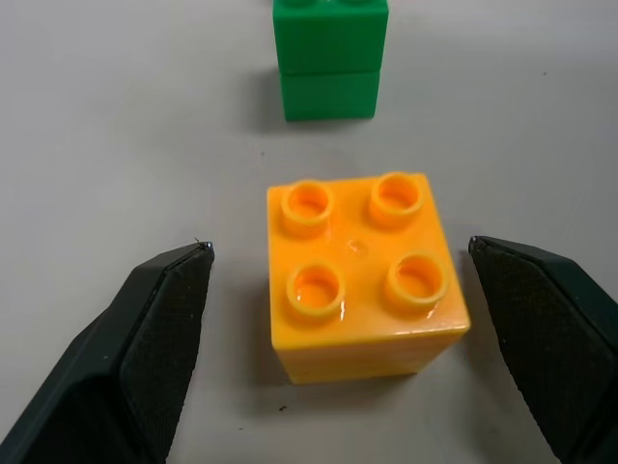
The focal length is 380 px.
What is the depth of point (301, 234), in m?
0.078
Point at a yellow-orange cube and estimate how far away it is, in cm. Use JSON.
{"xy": [362, 275], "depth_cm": 7.5}
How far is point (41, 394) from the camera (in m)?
0.053
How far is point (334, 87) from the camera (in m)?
0.121
